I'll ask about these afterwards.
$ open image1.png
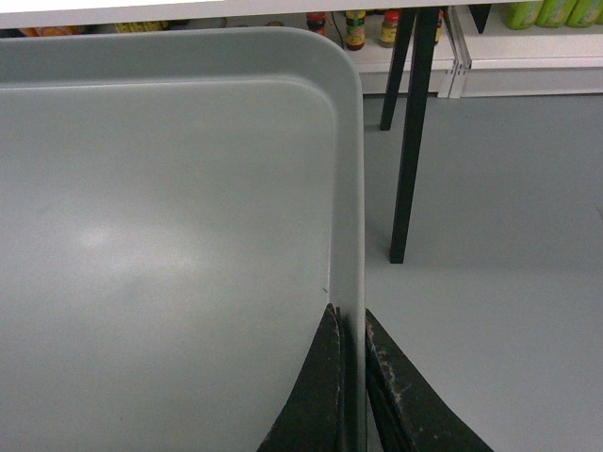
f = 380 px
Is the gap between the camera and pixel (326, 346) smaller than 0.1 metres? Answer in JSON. {"answer": true}
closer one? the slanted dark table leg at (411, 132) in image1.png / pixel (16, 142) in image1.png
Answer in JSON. {"answer": "pixel (16, 142) in image1.png"}
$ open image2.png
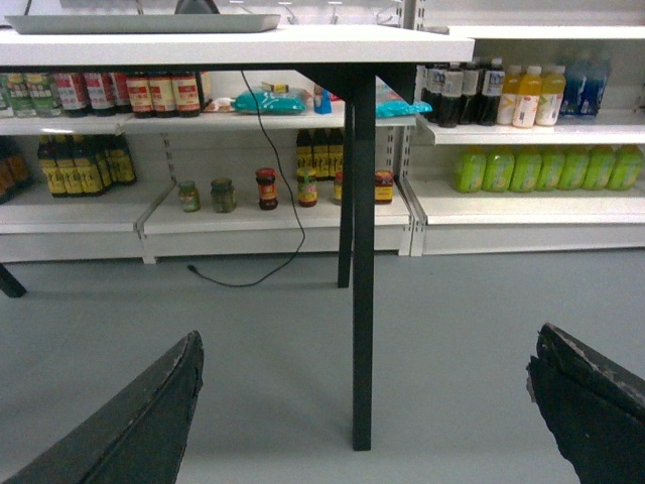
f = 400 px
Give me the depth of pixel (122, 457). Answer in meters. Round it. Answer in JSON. {"answer_m": 0.07}
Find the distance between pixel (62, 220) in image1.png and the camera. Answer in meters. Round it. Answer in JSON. {"answer_m": 0.12}
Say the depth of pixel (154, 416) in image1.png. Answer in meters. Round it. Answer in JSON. {"answer_m": 0.10}
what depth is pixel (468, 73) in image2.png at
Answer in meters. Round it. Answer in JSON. {"answer_m": 1.33}
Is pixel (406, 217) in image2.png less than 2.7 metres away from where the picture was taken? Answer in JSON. {"answer": true}
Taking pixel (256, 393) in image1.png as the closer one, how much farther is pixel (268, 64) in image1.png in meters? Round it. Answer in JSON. {"answer_m": 0.05}
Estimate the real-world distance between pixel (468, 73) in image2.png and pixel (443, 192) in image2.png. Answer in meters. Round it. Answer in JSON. {"answer_m": 0.43}
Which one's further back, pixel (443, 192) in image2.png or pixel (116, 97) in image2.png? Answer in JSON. {"answer": "pixel (443, 192) in image2.png"}
